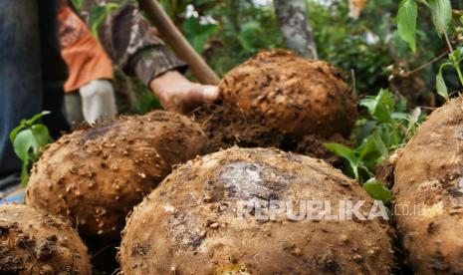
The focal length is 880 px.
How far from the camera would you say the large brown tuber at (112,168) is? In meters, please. 1.138 m
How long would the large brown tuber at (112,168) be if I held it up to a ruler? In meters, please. 0.238 m
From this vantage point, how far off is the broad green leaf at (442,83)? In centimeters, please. 112.1 cm
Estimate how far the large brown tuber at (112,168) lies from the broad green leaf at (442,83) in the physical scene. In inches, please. 17.2 in
